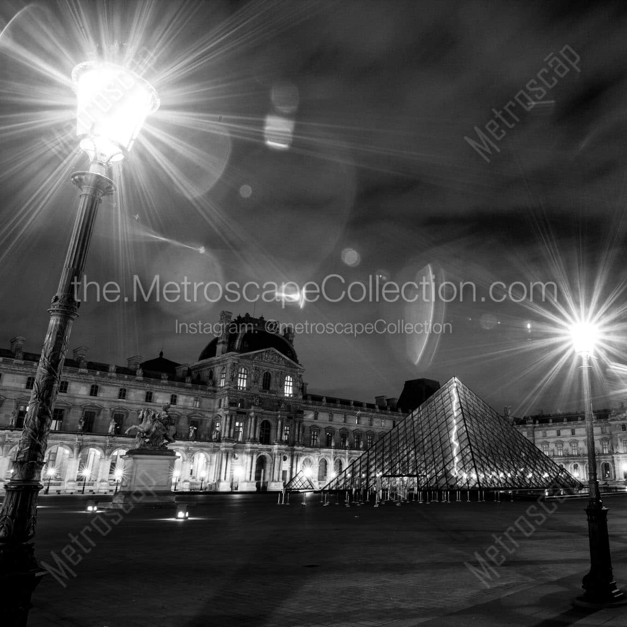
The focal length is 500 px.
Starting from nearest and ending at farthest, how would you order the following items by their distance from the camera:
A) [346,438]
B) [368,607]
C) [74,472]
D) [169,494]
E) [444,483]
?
1. [368,607]
2. [169,494]
3. [444,483]
4. [74,472]
5. [346,438]

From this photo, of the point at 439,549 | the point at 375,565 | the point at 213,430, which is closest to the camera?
the point at 375,565

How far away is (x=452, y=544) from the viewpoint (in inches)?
493

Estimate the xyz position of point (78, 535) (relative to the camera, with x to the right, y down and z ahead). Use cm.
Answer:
(-620, 585, 1323)

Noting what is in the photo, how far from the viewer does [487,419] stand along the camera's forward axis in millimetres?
44688

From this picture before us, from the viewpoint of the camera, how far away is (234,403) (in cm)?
5569

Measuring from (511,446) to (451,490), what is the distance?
10995 mm

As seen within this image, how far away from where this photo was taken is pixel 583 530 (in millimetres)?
16141

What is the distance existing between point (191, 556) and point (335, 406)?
57684mm

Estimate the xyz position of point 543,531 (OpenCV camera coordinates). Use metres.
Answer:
(7.20, 6.84, 15.70)

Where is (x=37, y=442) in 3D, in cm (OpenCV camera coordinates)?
(-248, 116, 450)

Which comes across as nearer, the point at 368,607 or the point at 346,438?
the point at 368,607

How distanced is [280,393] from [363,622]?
54956 mm

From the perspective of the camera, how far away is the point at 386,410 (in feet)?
243

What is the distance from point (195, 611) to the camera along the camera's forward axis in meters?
6.24

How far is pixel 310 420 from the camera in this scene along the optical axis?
64875 mm

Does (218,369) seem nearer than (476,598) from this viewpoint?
No

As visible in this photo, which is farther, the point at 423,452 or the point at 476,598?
the point at 423,452

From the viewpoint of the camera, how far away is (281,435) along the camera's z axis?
193 feet

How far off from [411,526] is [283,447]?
4203 centimetres

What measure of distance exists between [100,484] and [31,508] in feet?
151

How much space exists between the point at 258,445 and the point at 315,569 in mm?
48172

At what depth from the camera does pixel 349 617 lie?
6043mm
